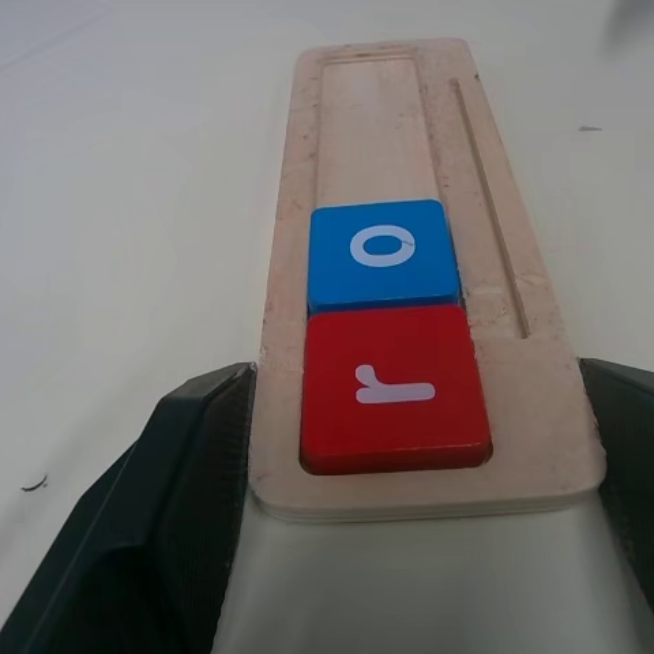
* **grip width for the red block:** 2.9 centimetres
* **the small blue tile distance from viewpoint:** 11.0 centimetres
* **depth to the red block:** 9.0 centimetres
